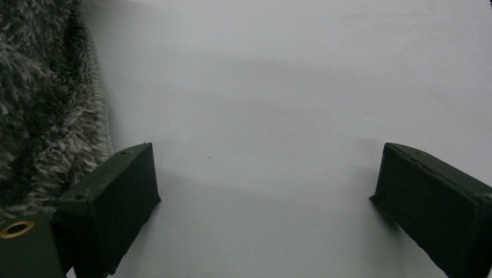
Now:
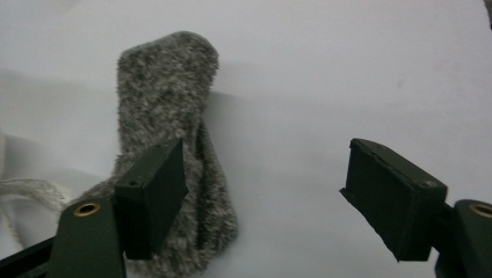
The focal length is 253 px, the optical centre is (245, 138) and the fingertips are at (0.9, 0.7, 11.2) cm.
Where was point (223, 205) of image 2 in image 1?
[87, 137]
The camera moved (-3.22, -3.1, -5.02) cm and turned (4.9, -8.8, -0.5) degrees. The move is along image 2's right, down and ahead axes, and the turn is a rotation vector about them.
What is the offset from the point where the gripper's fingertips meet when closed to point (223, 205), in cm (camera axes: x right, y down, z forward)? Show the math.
Match in image 1: (87, 137)
Lens distortion: small
Without the rotation = (87, 137) rotated by (-4.9, 8.8, 0.5) degrees = (136, 157)
Disparity in x = 136 - 223 = -87 px
Pixels from centre = 136 - 245 = -109 px
Depth = (focal length * move right - pixels from centre * move ahead) / disparity = (253 * (-3.22) - (-109) * (-5.02)) / (-87) = (-814.66 - 547.18) / (-87) = -1361.84 / (-87) = 15.7 cm
Right of the camera = (x - centre x) * depth / focal length = (223 - 245) * 15.7 / 253 = -1.4 cm
Down from the camera = (y - centre y) * depth / focal length = (205 - 138) * 15.7 / 253 = 4.2 cm
From the fingertips = (right, down, depth) - fingertips = (-1.4, 4.2, 15.7) - (0.9, 0.7, 11.2) = (-2.3, 3.5, 4.5) cm
Is that point where the fingertips would close? no
